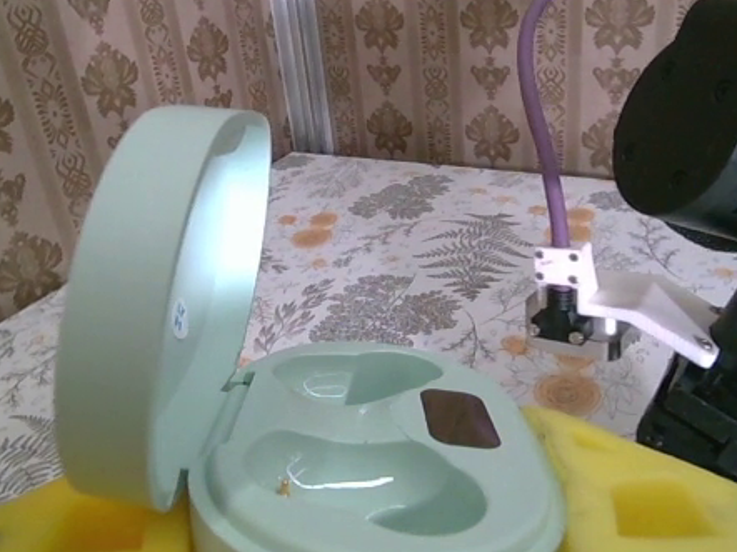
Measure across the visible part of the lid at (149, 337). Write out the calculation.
Real size ≈ 4.1 cm
Edges: (115, 498), (199, 107)
Size in the image = sqrt((199 - 115)^2 + (498 - 107)^2) = 400 px
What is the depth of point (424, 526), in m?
0.069
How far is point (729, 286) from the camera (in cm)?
47.9
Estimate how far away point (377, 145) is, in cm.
87.8
